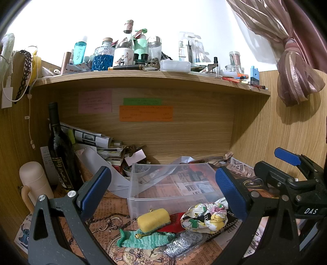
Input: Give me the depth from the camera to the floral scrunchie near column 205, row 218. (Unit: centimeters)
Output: Around 18.9 centimeters
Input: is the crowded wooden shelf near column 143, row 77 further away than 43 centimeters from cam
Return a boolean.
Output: False
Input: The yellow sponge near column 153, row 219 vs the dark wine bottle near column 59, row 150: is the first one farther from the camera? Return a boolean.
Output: False
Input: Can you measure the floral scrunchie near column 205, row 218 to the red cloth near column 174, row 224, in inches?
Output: Around 2.5 inches
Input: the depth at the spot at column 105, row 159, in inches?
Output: Around 14.2 inches
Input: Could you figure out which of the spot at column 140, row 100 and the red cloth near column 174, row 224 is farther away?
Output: The spot at column 140, row 100
